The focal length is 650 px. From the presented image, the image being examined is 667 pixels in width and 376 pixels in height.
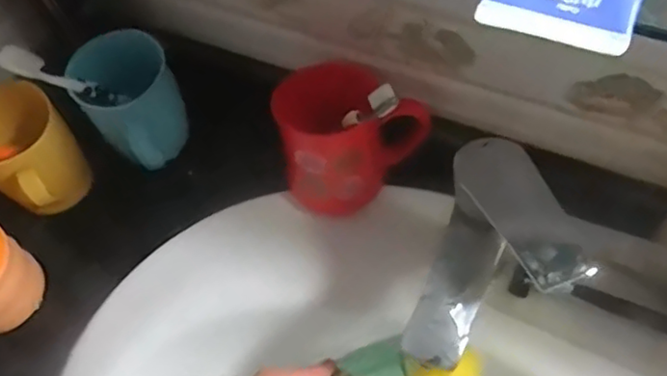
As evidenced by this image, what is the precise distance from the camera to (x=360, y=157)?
1.712 ft

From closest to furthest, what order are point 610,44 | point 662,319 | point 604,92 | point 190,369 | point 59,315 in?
point 610,44, point 604,92, point 662,319, point 190,369, point 59,315

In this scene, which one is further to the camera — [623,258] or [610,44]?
[623,258]

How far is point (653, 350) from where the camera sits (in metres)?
0.495

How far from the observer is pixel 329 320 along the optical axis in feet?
1.754

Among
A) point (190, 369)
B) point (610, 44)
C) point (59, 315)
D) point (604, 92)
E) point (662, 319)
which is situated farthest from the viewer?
point (59, 315)

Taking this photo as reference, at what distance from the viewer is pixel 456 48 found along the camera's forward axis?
1.533 ft

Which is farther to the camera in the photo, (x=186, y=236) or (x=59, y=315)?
(x=59, y=315)

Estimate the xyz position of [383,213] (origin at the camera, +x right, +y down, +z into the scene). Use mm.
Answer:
(42, 22, 556)

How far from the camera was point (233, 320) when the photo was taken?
0.548 metres

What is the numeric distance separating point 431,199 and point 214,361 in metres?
0.228

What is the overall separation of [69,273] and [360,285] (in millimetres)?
301

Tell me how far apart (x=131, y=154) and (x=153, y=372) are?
182 mm

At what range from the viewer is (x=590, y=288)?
50.2 cm

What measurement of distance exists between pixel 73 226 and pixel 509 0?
0.515m

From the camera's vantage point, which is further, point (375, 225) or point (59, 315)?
point (59, 315)

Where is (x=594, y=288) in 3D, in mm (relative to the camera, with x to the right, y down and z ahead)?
(201, 78, 500)

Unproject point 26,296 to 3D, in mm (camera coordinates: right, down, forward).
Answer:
(-253, 89, 540)

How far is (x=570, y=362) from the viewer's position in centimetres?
50.9

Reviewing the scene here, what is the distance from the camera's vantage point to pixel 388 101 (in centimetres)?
42.9

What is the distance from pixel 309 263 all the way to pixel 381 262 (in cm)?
6.1

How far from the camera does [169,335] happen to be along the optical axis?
53.6 cm
